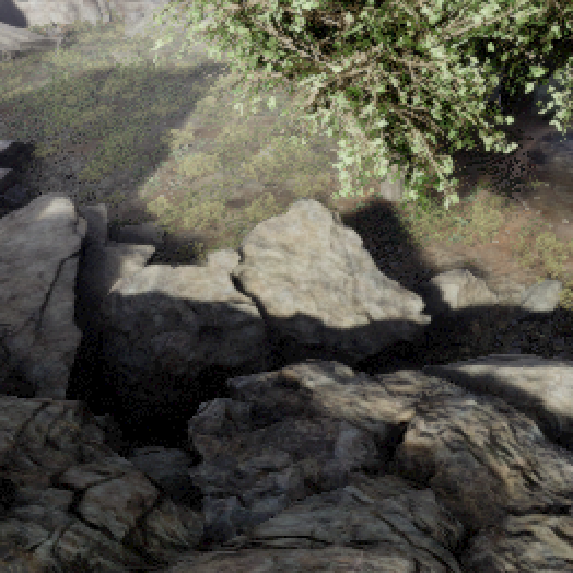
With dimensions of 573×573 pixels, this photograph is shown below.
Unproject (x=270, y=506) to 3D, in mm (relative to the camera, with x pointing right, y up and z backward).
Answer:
(-89, -1592, -5507)

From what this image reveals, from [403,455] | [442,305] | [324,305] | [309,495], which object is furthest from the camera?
[442,305]

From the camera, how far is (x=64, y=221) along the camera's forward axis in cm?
1452

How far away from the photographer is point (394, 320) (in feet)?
34.3

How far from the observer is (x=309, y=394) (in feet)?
23.4

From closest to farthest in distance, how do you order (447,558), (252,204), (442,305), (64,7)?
(447,558) → (442,305) → (252,204) → (64,7)

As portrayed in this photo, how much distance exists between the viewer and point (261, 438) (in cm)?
658

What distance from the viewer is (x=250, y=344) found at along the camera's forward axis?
10.6m

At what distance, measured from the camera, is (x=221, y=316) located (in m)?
11.0

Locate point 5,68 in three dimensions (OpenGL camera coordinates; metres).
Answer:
(-11.00, 8.76, -27.91)

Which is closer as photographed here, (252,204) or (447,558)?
(447,558)

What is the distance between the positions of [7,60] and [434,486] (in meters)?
28.2

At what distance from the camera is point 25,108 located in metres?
24.0

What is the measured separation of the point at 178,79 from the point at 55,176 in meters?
5.99

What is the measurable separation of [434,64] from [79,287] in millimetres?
9334

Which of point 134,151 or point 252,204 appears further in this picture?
point 134,151

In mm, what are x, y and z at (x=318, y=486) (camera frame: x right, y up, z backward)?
(284, -1540, -5797)

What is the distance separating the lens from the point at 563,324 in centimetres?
1120

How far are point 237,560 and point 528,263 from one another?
9.68 m

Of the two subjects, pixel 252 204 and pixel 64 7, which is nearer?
pixel 252 204

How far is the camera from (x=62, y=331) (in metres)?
11.5

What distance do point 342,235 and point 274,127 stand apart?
8.70 metres

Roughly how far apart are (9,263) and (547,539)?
11.1 m
